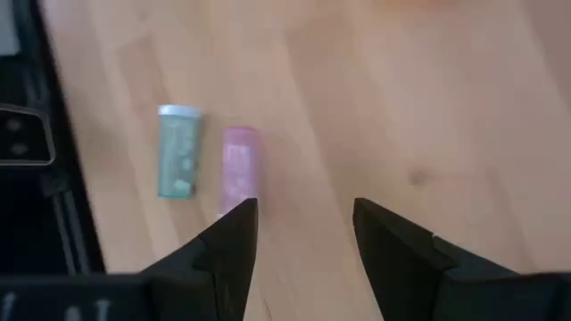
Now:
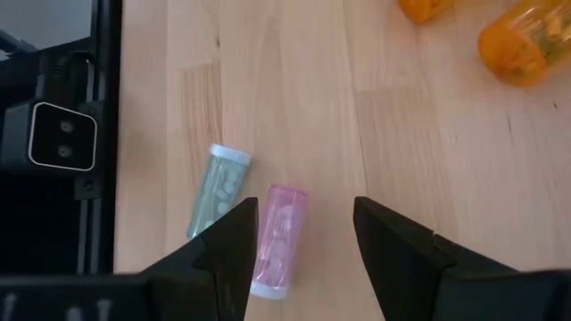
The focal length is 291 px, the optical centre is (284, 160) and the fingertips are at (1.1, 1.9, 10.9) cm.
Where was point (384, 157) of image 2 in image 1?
[318, 90]
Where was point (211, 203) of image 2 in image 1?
[174, 162]
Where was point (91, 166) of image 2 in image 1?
[51, 158]
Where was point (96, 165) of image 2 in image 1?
[57, 159]
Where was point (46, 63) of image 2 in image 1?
out of view
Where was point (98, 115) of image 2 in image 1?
[45, 111]
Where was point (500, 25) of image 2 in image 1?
out of view
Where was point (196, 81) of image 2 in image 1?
[133, 56]
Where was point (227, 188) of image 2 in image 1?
[187, 145]
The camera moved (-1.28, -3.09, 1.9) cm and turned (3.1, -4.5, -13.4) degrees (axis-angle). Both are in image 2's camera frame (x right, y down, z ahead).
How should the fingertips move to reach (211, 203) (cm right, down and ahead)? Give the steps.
In image 1: (174, 162)
Lens distortion: small
With the camera's turn undone = (174, 162) rotated by (-3.1, 4.5, 13.4) degrees = (200, 155)
Parallax in y = 155 - 203 = -48 px
Pixels from centre = 155 - 160 = -5 px
Depth = (focal length · move down - pixels from centre · move ahead) / parallax = (291 · (-3.09) - (-5) · 1.9) / (-48) = (-899.19 - (-9.5)) / (-48) = -889.69 / (-48) = 18.5 cm
Right of the camera = (x - centre x) · depth / focal length = (211 - 284) · 18.5 / 291 = -4.6 cm
Down from the camera = (y - centre y) · depth / focal length = (203 - 160) · 18.5 / 291 = 2.7 cm
From the fingertips = (right, down, depth) - fingertips = (-4.6, 2.7, 18.5) - (1.1, 1.9, 10.9) = (-5.7, 0.8, 7.6) cm
Would closing now pinch that exact spot? no
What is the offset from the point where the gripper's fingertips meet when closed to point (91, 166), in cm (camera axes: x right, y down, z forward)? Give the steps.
In image 1: (51, 158)
Lens distortion: small
With the camera's turn undone = (51, 158) rotated by (-3.1, 4.5, 13.4) degrees = (91, 125)
Parallax in y = 125 - 166 = -41 px
Pixels from centre = 125 - 160 = -35 px
Depth = (focal length · move down - pixels from centre · move ahead) / parallax = (291 · (-3.09) - (-35) · 1.9) / (-41) = (-899.19 - (-66.5)) / (-41) = -832.69 / (-41) = 20.3 cm
Right of the camera = (x - centre x) · depth / focal length = (91 - 284) · 20.3 / 291 = -13.5 cm
Down from the camera = (y - centre y) · depth / focal length = (166 - 160) · 20.3 / 291 = 0.4 cm
From the fingertips = (right, down, depth) - fingertips = (-13.5, 0.4, 20.3) - (1.1, 1.9, 10.9) = (-14.6, -1.5, 9.4) cm
Would closing now pinch that exact spot? no
